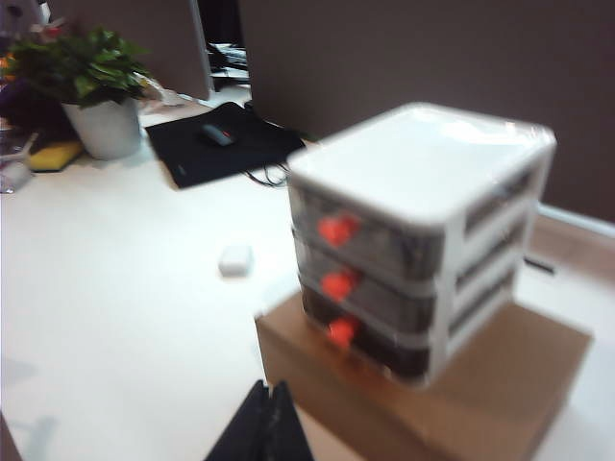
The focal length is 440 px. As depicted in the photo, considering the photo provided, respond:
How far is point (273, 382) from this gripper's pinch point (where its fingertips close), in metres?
0.372

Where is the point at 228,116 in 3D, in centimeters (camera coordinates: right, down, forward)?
(-21.2, -28.2, 109.6)

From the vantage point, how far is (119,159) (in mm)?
987

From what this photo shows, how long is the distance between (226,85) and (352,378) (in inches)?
50.94

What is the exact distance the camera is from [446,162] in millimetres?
305

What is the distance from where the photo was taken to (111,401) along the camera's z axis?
44.9cm

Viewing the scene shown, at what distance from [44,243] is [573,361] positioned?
0.747 metres

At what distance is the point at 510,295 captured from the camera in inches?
15.56

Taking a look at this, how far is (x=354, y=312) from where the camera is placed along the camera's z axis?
1.087ft

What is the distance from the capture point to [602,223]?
0.618m

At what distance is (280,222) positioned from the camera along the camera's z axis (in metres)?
0.720

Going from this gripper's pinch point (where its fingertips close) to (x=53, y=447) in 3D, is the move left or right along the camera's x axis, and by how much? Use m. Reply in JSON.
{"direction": "left", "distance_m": 0.235}

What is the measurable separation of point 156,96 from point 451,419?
4.071 ft

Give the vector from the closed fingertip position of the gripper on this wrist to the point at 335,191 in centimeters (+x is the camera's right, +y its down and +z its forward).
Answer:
(2.4, -6.1, 18.7)

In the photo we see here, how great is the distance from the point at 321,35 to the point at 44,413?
2.403ft

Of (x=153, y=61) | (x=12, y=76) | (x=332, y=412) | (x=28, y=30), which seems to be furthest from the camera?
(x=28, y=30)

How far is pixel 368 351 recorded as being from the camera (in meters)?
0.343

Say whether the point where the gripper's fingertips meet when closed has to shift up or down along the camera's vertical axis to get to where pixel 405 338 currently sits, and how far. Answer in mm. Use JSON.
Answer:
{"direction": "down", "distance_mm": 37}

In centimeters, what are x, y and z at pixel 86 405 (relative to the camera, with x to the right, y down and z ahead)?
(-23.1, 18.0, 44.7)

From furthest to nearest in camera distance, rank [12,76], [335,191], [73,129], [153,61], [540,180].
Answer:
[153,61] → [73,129] → [12,76] → [540,180] → [335,191]

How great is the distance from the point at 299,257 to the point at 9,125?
105.3 cm

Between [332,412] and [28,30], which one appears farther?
[28,30]

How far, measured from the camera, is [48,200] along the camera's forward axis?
0.846 metres

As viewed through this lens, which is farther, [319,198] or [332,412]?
[332,412]

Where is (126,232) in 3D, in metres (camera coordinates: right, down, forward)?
(-0.309, 0.006, 0.725)

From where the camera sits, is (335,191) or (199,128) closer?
(335,191)

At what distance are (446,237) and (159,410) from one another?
1.117 ft
